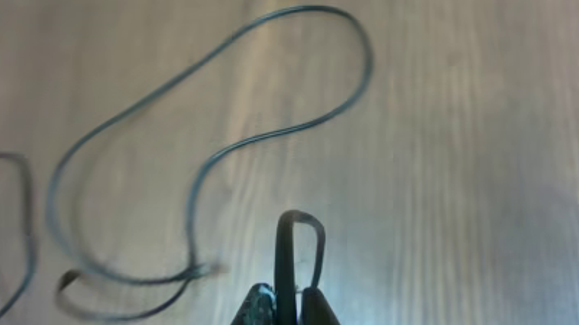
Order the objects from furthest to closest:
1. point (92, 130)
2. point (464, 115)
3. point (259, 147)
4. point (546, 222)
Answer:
1. point (92, 130)
2. point (259, 147)
3. point (464, 115)
4. point (546, 222)

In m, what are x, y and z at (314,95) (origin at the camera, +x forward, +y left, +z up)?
(0.478, -0.026, 0.069)

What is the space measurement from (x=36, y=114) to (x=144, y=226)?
20.6 cm

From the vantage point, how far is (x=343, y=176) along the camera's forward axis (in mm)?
452

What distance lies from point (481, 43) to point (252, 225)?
0.940 ft

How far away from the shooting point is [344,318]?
0.421 metres

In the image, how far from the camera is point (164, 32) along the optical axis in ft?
1.775

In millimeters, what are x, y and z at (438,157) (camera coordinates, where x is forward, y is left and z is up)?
(434, -139, 5)

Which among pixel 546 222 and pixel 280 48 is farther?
pixel 280 48

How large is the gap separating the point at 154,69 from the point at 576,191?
0.444 metres

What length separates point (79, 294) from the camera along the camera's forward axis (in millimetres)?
487

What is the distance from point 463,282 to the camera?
0.406 m

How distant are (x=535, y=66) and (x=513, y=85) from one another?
1.09 inches

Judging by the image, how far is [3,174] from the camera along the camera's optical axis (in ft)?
1.791

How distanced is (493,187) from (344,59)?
0.627 ft

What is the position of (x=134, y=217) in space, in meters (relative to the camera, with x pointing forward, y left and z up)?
(0.494, 0.161, -0.057)

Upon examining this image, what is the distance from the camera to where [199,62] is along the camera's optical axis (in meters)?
0.520

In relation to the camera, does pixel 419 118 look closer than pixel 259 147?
Yes

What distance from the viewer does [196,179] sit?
1.599ft

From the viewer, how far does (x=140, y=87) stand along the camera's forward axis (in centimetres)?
53.0

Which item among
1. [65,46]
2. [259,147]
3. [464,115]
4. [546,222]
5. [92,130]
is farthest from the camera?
[65,46]

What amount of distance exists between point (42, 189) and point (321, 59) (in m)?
0.343

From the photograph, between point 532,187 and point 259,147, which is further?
point 259,147
